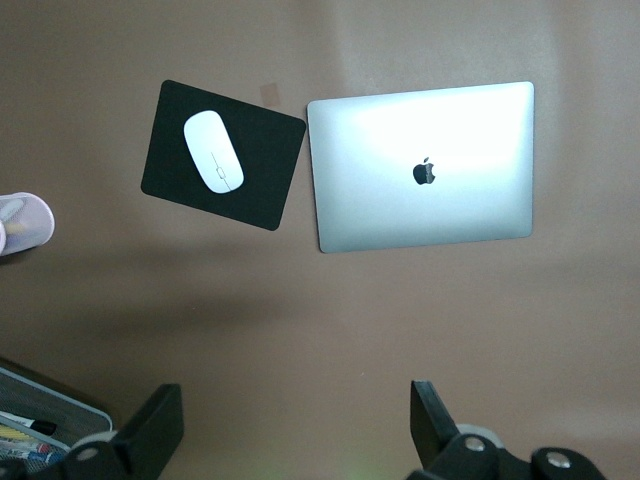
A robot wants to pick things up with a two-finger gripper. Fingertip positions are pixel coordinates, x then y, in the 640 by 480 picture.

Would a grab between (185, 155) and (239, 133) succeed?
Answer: Yes

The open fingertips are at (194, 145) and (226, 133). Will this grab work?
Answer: No

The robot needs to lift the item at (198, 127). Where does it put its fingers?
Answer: [[191, 163], [240, 143]]

